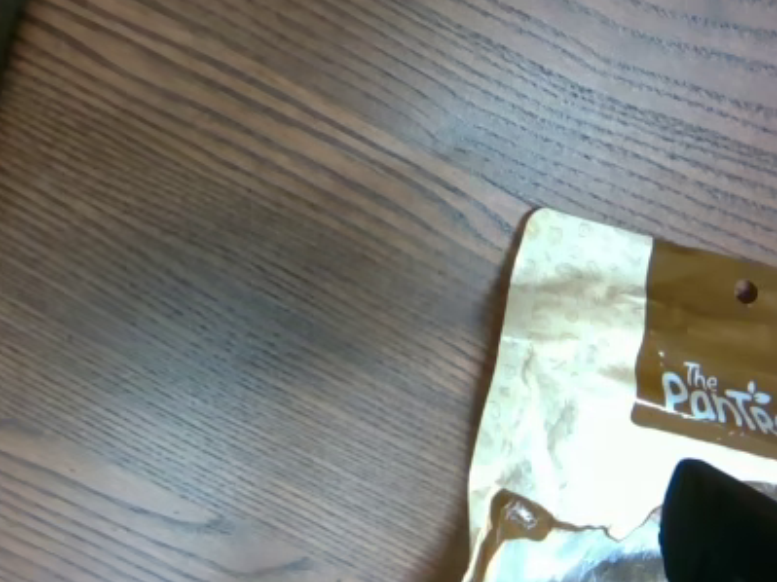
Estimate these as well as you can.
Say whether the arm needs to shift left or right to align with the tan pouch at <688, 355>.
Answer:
right
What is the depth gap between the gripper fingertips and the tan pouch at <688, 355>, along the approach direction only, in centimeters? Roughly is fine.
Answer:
10 cm
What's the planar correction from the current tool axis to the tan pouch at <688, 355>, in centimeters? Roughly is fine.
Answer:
12 cm right and 4 cm down
